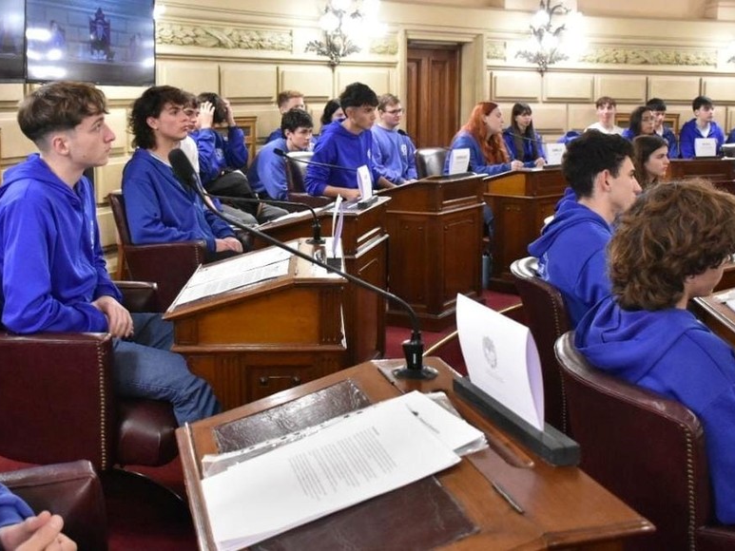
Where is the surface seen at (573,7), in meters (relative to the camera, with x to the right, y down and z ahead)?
(2.36, -3.08, 10.16)

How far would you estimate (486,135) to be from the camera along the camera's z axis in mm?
6730

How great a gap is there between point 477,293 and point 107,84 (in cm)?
245

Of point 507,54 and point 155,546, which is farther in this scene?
point 507,54

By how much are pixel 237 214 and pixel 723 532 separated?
154 inches

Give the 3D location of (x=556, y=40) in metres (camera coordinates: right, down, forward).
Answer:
(2.13, -2.65, 9.98)

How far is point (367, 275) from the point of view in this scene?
3.86 meters

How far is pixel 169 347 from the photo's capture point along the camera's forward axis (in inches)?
113

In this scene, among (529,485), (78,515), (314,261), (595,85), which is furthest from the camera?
(595,85)

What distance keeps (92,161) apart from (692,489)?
1905mm

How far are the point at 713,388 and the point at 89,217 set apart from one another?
1914mm

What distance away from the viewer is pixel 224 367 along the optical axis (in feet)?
7.89

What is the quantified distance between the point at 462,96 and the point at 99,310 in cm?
779

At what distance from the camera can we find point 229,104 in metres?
6.93

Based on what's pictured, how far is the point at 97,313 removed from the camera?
2437 millimetres

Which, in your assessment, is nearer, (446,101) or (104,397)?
(104,397)

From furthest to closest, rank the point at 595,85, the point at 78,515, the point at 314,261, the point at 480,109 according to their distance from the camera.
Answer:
the point at 595,85 → the point at 480,109 → the point at 314,261 → the point at 78,515

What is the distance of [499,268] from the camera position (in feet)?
19.8

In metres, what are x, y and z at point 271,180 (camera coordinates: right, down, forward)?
(-0.64, -0.63, 5.86)

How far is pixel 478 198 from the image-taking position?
5.20 meters

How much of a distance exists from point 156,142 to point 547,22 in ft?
23.3

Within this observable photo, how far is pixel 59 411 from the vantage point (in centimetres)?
230
